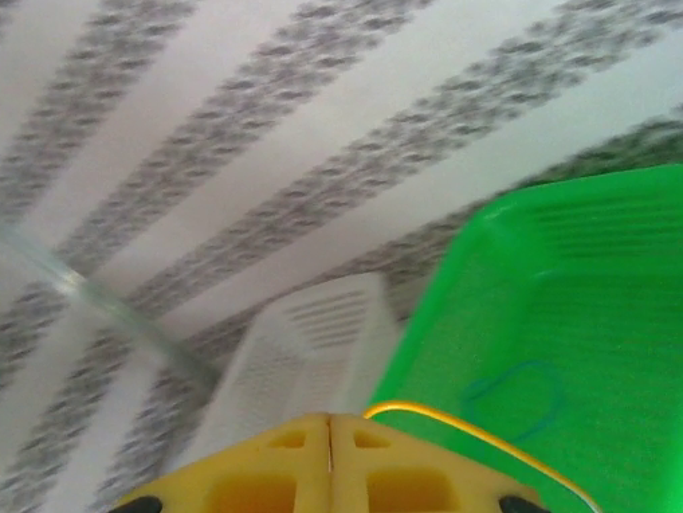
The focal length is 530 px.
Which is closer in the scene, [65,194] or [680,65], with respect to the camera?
[680,65]

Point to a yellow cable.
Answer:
(485, 433)

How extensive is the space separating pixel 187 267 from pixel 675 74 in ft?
2.10

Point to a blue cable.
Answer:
[514,395]

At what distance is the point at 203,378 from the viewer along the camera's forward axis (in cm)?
98.2

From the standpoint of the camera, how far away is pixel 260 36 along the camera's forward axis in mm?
492

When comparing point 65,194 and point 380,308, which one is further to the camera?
point 65,194

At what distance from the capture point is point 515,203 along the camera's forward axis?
0.54 metres

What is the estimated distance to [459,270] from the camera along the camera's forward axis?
21.47 inches

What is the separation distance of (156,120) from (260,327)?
1.065 ft

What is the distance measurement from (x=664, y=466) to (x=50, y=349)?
0.83 m

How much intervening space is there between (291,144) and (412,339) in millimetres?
245

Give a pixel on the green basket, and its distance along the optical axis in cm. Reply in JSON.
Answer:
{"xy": [605, 304], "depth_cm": 49.6}

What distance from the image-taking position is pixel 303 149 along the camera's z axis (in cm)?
57.7

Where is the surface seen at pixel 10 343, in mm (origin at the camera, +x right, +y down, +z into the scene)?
(-504, 132, 783)

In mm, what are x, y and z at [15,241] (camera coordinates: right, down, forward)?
(-520, -25, 818)

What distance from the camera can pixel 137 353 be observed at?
3.029 ft

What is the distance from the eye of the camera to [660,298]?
1.514 feet

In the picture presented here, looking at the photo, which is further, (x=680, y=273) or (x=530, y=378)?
(x=530, y=378)

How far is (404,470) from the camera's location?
2.82 inches
